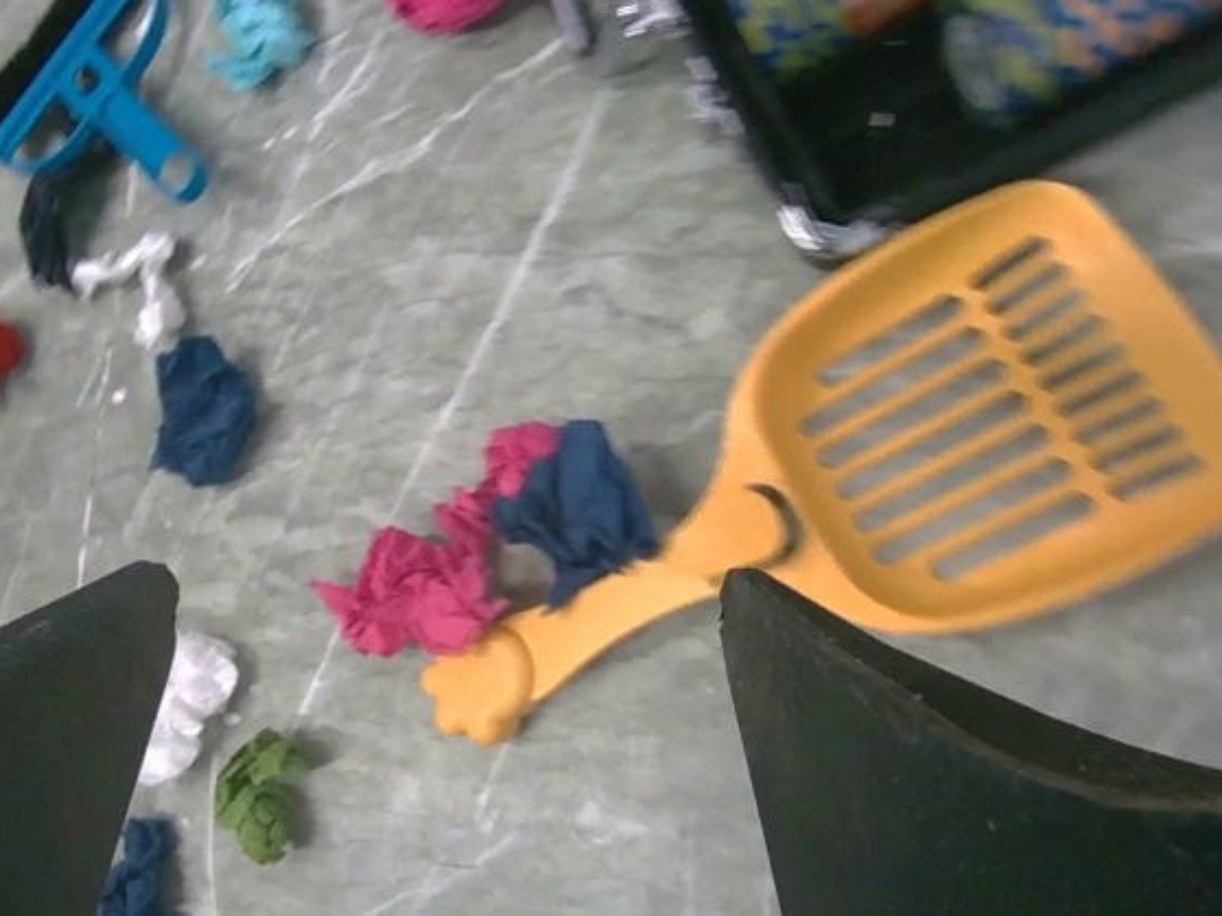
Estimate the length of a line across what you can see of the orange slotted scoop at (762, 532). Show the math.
True size ≈ 23.8 cm
Edge pixels: (434, 697), (1192, 317)
Apparent size = √((1192 - 434)² + (697 - 317)²) = 848 px
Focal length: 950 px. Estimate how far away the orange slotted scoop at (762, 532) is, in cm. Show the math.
Distance from the camera = focal length · true size / apparent size = 950 · 23.8 / 848 = 26.7 cm
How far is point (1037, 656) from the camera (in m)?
0.266
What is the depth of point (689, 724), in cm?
30.0
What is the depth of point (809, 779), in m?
0.109
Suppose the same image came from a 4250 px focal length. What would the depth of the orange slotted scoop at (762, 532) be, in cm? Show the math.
Distance from the camera = focal length · true size / apparent size = 4250 · 23.8 / 848 = 119.3 cm
